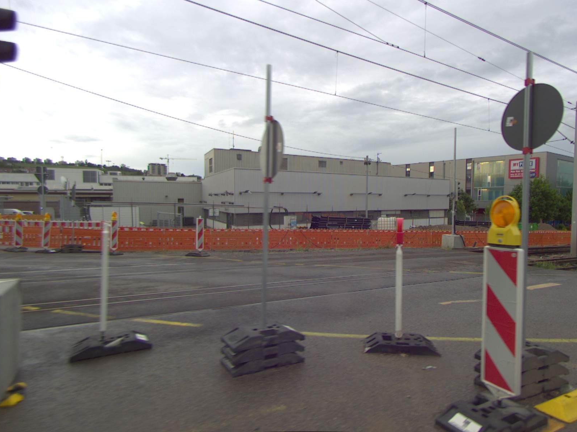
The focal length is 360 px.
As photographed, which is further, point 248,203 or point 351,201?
point 351,201

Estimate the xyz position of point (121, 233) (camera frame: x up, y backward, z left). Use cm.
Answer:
(-77, -1680, 765)

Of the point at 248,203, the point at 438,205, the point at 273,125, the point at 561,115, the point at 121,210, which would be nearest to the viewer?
the point at 561,115

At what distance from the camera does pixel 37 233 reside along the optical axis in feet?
54.6

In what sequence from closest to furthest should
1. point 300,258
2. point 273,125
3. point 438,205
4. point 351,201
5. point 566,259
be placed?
point 273,125 → point 300,258 → point 566,259 → point 351,201 → point 438,205

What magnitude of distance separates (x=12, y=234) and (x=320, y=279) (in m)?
14.6

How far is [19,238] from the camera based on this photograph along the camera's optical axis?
16.2 m

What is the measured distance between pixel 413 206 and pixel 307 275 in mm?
46005

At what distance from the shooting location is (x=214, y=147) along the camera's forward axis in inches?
1960

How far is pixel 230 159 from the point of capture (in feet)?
167

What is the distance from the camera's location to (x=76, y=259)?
10.4 metres

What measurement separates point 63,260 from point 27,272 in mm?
1923

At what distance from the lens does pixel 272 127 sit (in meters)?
3.67

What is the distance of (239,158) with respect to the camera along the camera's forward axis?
51.7 metres

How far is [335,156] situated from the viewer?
60.4m

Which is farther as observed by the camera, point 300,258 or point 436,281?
point 300,258

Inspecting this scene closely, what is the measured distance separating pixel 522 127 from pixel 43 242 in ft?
58.1

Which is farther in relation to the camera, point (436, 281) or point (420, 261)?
point (420, 261)

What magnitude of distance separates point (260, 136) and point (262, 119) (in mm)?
177

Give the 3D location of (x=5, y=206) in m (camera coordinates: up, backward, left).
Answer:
(0.39, -16.13, 12.20)

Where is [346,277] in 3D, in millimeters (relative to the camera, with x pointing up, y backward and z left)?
(-1419, -8486, -1411)

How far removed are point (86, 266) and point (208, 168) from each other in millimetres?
44221

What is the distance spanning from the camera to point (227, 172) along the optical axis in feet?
128
